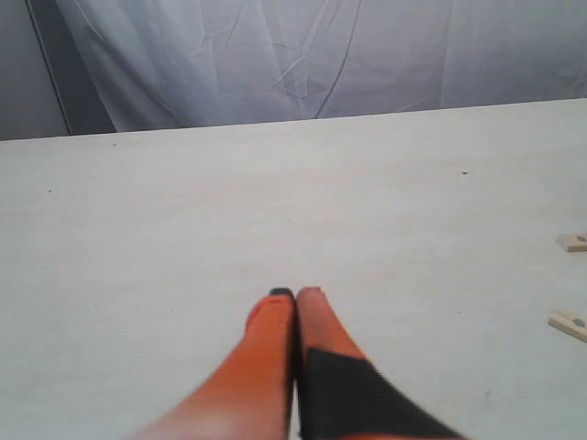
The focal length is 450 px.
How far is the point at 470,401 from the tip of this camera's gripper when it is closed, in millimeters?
224

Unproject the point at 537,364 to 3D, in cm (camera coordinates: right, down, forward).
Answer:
(16.7, 11.2, 30.9)

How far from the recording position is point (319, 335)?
0.090 meters

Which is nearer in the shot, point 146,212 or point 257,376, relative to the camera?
point 257,376

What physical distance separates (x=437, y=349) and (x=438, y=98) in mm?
596

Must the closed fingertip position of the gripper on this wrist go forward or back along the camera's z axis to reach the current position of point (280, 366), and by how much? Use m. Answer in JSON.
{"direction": "back", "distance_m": 0.041}

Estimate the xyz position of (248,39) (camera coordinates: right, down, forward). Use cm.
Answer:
(-7.2, -26.3, 74.4)

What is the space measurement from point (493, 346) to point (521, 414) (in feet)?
0.171

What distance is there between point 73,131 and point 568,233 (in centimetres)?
97.1

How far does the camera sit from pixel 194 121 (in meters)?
0.852

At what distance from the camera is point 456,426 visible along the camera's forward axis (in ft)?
0.902

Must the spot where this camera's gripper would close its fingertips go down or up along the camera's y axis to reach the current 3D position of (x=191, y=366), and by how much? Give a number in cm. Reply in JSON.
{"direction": "down", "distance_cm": 8.5}

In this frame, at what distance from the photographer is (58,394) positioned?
0.305 m

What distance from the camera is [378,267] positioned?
0.398 m

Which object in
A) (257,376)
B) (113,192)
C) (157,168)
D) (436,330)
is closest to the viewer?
(257,376)

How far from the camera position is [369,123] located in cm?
67.1

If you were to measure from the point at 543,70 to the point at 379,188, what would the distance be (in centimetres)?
49.4

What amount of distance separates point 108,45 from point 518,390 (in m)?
0.805

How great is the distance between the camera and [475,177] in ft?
1.721

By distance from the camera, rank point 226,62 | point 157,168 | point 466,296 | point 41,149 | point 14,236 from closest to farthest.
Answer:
point 466,296 < point 14,236 < point 157,168 < point 41,149 < point 226,62

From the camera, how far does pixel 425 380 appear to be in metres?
0.302

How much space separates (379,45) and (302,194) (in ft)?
1.247

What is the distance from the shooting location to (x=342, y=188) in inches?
20.21

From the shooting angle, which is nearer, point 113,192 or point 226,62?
point 113,192

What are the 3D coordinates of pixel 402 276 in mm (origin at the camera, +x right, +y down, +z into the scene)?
(94, 66, 387)

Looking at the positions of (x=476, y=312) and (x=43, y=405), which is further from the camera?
(x=476, y=312)

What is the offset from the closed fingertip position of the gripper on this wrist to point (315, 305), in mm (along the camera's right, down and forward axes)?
(4, -7, -15)
